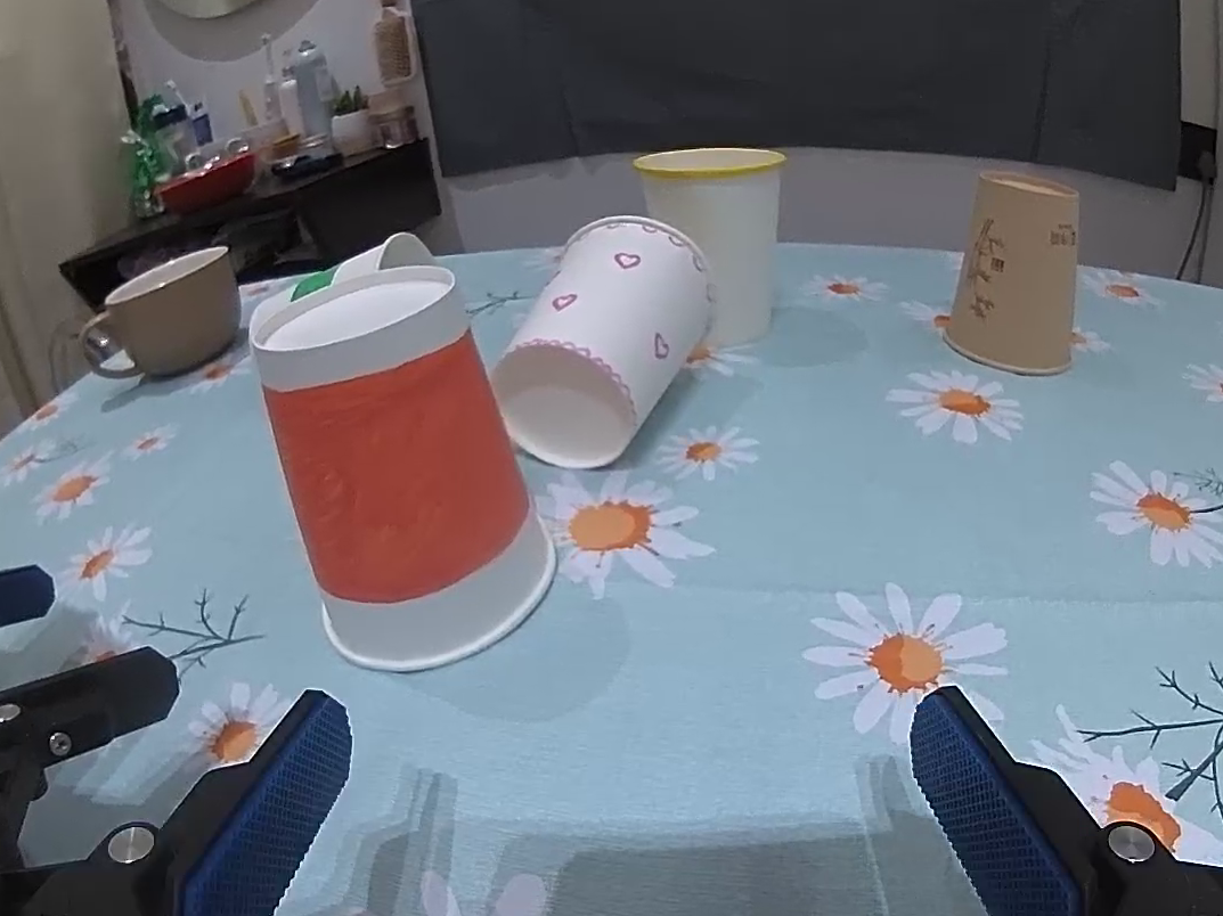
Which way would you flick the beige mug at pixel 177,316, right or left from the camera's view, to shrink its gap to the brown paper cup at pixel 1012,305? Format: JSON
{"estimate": "right"}
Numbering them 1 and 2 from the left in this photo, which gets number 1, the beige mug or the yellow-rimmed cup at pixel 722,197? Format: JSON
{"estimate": "the beige mug"}
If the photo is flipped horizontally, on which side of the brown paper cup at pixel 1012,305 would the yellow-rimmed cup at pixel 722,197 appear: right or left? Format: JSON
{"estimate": "right"}
